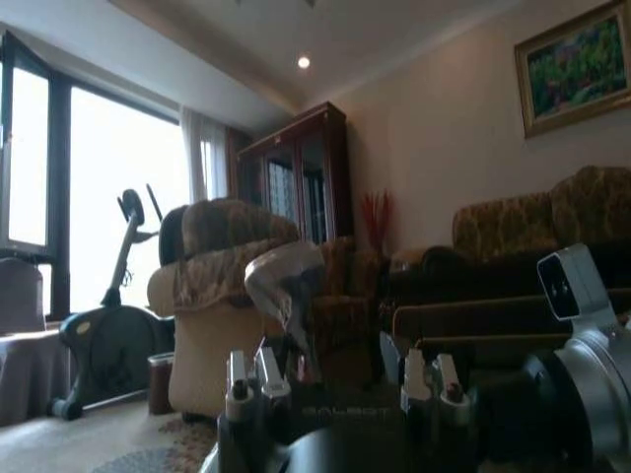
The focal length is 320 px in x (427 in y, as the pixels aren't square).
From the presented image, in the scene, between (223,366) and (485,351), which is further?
(223,366)

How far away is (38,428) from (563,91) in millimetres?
4121

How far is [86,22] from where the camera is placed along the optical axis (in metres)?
2.574

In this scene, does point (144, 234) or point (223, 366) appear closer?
point (223, 366)

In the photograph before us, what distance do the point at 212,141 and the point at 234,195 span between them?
65.5 centimetres

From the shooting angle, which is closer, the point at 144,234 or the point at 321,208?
the point at 144,234

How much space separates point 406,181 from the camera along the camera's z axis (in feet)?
10.929

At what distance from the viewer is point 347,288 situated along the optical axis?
2020mm

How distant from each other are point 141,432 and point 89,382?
87.8cm

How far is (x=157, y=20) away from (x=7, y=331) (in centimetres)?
218.1

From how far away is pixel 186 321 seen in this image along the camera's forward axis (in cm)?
176.2

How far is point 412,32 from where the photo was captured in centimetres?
320.3

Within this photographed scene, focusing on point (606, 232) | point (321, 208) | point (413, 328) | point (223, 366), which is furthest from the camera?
point (321, 208)

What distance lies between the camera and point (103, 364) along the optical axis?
7.495 feet

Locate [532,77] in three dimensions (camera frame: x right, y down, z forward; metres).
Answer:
(1.829, -1.046, 2.722)

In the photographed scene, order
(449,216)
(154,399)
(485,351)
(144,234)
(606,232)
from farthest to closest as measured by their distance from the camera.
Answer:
(449,216) → (144,234) → (606,232) → (154,399) → (485,351)

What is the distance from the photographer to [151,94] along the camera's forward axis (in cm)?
361.9

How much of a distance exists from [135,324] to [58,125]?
5.806 ft

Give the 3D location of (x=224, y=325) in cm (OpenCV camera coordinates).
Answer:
(-46.4, 31.3, 156.3)

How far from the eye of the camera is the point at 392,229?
3392mm

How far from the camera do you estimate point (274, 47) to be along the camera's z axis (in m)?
3.347

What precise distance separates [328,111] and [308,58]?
1.653ft

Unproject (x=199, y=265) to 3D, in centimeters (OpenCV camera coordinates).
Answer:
(-56.1, 8.9, 150.1)
